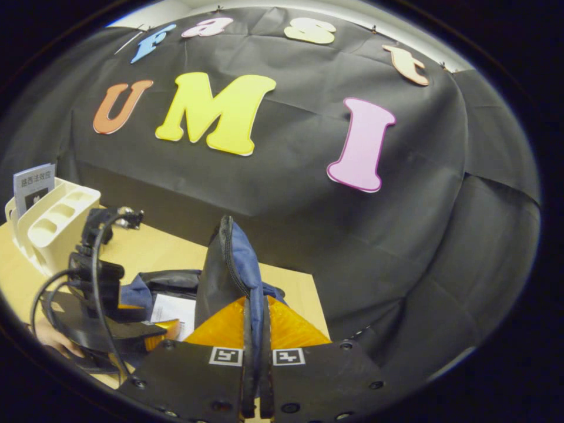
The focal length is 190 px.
Question: Guess how far the point at (163, 309) is from the lens. (in millimetres) Format: JSON
Answer: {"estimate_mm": 281}

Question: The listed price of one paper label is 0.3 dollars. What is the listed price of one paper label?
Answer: The listed price of one paper label is 0.3 dollars.

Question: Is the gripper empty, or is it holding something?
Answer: The gripper is holding a dark fabric item between its fingers.

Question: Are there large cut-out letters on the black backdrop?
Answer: Yes, there are large cut-out letters on the backdrop.

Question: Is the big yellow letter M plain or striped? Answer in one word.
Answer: Plain

Question: From this vantage point, how far off is the point at (202, 129)? (in millimetres) Format: JSON
Answer: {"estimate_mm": 524}

Question: So how far away from us is the spot at (173, 308) in this picture? (in millimetres) Format: JSON
Answer: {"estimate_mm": 297}

